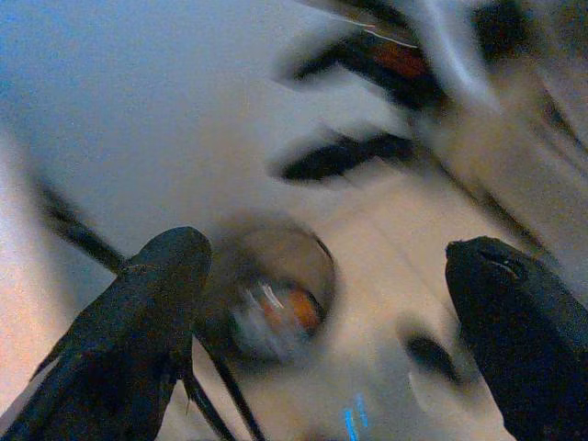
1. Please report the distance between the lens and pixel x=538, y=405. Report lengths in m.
Approximately 0.066 meters.
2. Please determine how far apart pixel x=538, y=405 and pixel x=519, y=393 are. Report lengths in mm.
5 millimeters
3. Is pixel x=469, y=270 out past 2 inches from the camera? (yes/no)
yes
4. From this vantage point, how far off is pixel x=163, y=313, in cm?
About 7.1 centimeters.
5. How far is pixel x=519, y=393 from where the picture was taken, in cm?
The camera is 7.1 centimeters from pixel x=519, y=393.
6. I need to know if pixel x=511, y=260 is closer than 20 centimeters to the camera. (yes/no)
yes
